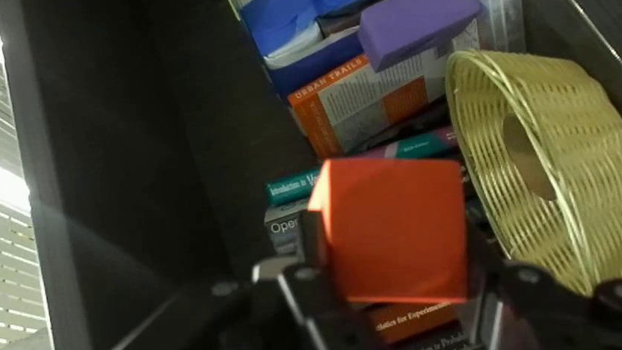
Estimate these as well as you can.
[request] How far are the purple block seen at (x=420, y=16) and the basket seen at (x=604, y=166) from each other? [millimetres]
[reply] Around 157 millimetres, point to point.
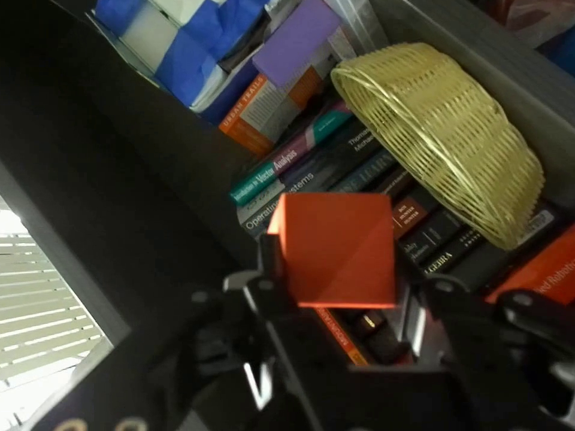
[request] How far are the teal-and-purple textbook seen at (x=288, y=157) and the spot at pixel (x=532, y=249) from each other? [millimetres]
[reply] Around 268 millimetres, point to point.
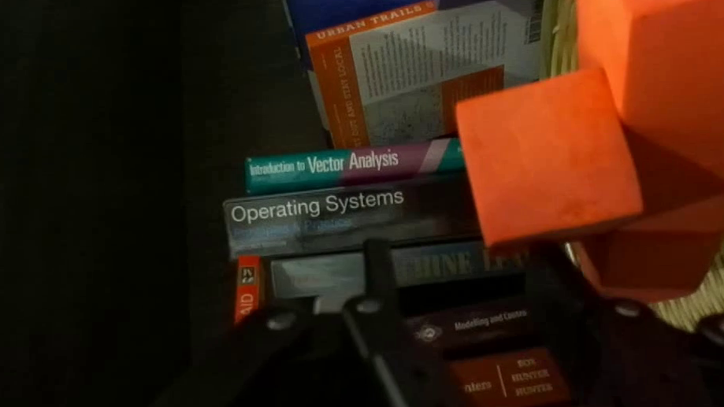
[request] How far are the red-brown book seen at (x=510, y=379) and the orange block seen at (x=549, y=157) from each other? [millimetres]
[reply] Around 193 millimetres, point to point.
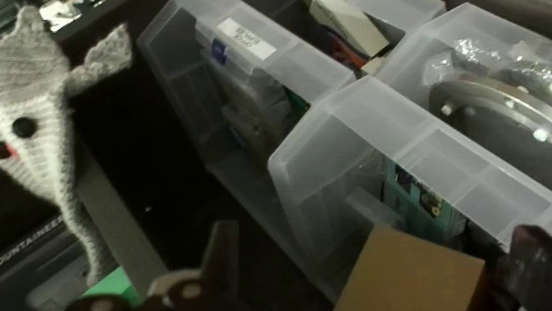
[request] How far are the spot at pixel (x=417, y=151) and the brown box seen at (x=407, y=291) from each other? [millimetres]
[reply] Around 122 millimetres, point to point.
